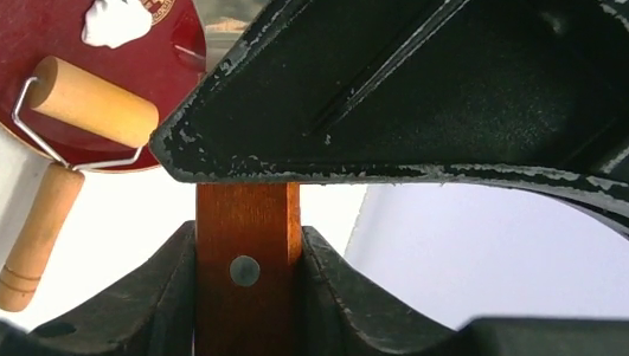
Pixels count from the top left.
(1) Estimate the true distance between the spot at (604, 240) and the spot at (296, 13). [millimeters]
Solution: 623 mm
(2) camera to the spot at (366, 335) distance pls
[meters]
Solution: 0.071 m
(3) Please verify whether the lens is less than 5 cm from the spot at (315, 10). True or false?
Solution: false
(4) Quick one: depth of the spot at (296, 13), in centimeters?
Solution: 9.7 cm
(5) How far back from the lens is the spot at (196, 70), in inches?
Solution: 18.1 in
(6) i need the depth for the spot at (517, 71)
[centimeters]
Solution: 9.3 cm
